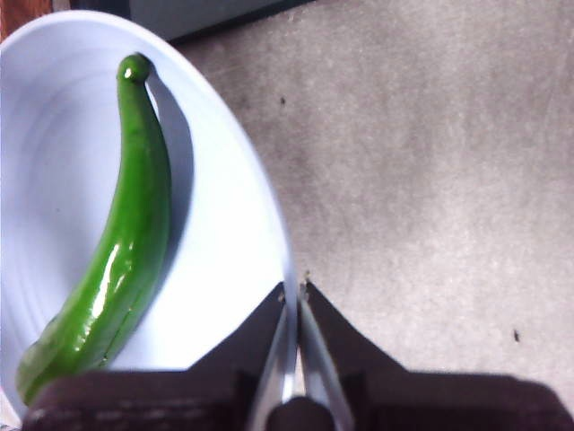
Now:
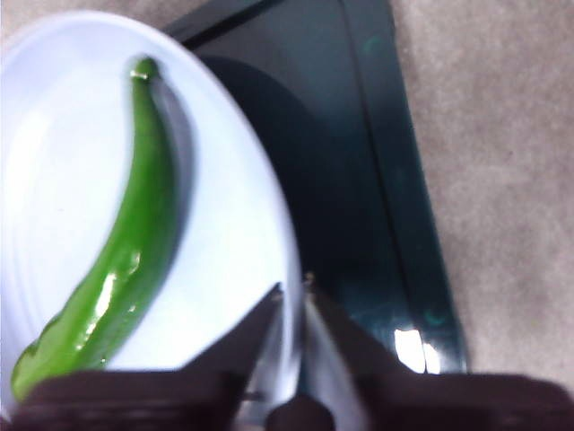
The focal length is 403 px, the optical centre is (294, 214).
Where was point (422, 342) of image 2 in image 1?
out of view
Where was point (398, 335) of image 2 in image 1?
out of view
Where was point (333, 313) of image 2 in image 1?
on the gripper
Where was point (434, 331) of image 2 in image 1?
out of view
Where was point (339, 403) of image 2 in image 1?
on the gripper
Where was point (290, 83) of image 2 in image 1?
out of view
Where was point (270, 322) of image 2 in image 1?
on the gripper
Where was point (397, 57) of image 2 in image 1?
out of view
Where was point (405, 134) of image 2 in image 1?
out of view
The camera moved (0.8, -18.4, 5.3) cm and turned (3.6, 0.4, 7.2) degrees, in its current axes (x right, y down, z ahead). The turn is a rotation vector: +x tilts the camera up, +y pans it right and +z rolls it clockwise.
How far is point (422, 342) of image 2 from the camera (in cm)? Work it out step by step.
In image 1: out of view, so can't triangulate
Estimated depth ≈ 13.0 cm
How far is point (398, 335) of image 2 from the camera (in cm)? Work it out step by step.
In image 1: out of view, so can't triangulate
Estimated depth ≈ 13.5 cm
